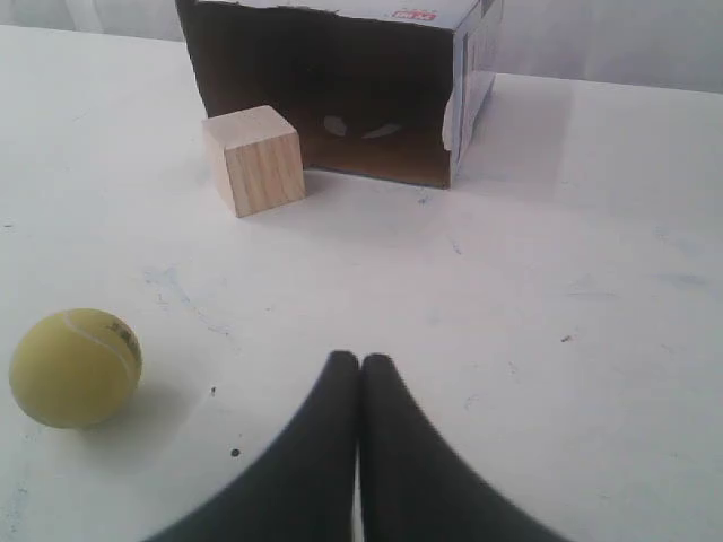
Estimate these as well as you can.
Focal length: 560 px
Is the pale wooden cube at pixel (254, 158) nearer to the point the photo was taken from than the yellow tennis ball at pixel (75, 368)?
Nope.
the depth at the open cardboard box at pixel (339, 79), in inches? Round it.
Approx. 18 in.
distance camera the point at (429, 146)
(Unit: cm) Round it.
Approx. 45 cm.
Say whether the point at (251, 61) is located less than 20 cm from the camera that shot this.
Nope.
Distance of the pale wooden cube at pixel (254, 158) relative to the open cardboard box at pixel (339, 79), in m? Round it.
Approx. 0.09 m.
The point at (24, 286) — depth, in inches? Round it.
Approx. 15 in.
